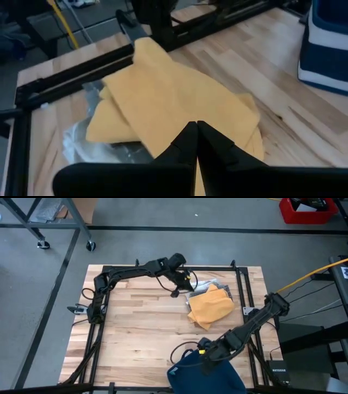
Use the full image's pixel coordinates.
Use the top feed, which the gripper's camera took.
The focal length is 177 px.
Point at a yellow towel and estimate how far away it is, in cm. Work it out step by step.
Position in the image: (179, 98)
Edge pixels: (105, 85), (257, 123)
Span in the image = sqrt((257 - 105)**2 + (123 - 85)**2) = 157 px
Physical span ~ 23.9 cm
Distance = focal length * physical span / span in the image = 177 * 23.9 / 157 = 26.9 cm
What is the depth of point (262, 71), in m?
0.388
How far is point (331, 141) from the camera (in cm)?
28.1
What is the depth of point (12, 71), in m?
1.810
